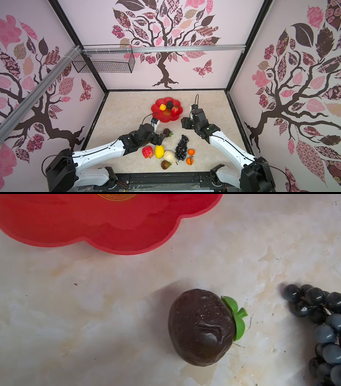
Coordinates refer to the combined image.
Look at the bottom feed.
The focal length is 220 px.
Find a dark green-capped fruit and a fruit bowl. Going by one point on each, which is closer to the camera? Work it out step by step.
Dark green-capped fruit: pixel (202, 327), depth ≈ 16.9 cm
Fruit bowl: pixel (34, 208), depth ≈ 20.9 cm
Comparison: 16.9 < 20.9
Answer: dark green-capped fruit
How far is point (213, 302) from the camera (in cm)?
18.0
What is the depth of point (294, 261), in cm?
27.6
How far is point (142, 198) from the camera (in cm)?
26.4
